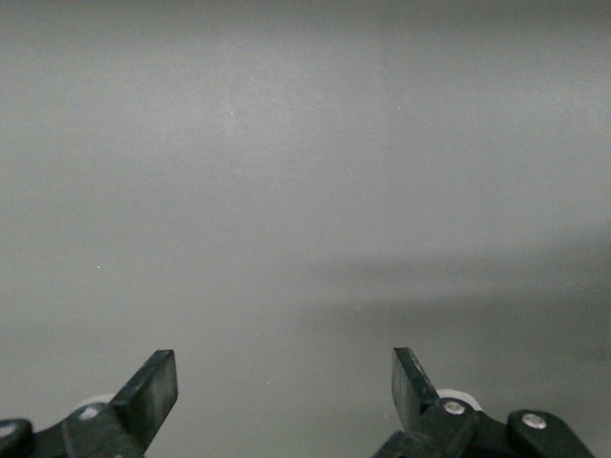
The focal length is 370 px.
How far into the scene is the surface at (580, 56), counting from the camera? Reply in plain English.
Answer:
The depth is 48.8 cm.
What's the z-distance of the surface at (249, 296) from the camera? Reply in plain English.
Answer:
I'd estimate 54.5 cm.
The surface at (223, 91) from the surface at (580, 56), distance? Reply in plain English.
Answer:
Around 47.9 cm.
